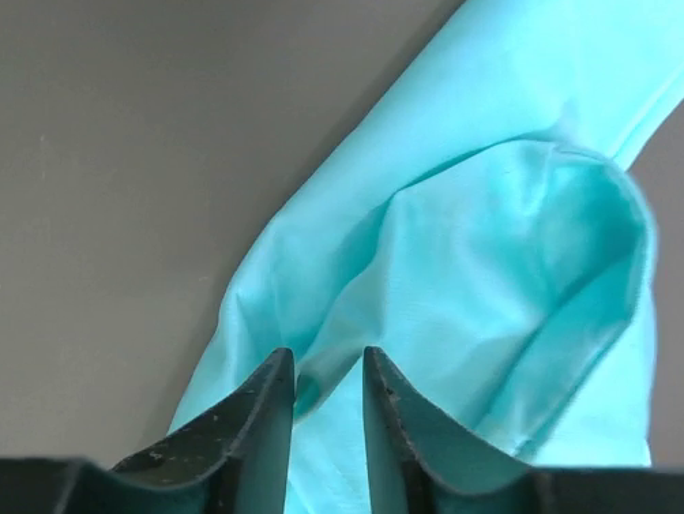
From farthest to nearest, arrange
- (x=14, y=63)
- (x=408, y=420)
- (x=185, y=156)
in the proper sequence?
1. (x=185, y=156)
2. (x=14, y=63)
3. (x=408, y=420)

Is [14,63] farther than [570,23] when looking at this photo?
No

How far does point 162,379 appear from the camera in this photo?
18.7 centimetres

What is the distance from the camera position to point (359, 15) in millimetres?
169

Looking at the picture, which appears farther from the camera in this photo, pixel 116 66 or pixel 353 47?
pixel 353 47

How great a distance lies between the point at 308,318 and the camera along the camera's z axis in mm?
177

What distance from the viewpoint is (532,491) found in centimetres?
3.4

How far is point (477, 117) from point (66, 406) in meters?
0.17

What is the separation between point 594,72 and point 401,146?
0.08m

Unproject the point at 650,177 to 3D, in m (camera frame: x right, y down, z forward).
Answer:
(0.137, -0.035, 0.237)

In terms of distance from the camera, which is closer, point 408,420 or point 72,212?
point 408,420

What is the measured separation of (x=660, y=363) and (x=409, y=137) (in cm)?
21.8

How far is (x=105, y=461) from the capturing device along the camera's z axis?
190mm

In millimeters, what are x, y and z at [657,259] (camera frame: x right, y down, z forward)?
(154, 1, 259)

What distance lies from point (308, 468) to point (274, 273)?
64mm

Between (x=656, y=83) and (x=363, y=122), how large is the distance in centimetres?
12.0

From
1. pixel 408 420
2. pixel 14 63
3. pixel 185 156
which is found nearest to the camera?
pixel 408 420

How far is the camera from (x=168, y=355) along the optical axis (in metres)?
0.18

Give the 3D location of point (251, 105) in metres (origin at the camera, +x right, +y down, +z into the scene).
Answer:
(-0.028, -0.047, 0.167)

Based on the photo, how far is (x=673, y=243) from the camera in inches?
10.18

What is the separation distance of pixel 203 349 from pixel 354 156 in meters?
0.09

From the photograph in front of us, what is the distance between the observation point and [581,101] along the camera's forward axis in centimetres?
19.0

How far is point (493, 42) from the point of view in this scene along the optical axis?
17.0 centimetres
